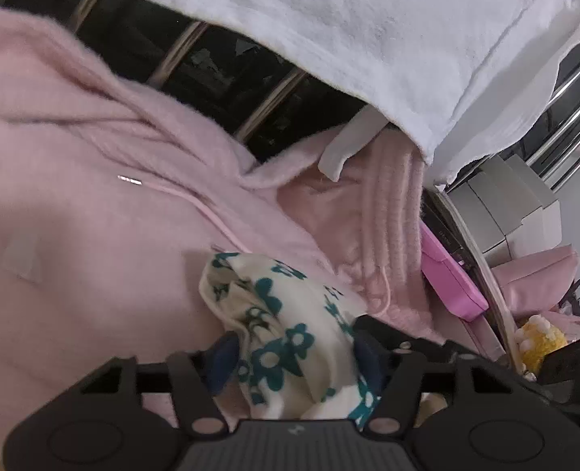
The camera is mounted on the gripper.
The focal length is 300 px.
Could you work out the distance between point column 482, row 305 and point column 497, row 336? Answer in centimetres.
~5.7 cm

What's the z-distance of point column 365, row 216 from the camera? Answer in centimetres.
~33.3 cm

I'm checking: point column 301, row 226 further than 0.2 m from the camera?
Yes

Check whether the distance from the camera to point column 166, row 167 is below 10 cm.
No

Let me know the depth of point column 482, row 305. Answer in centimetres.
~32.2 cm

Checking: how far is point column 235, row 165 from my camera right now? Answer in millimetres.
~313 mm

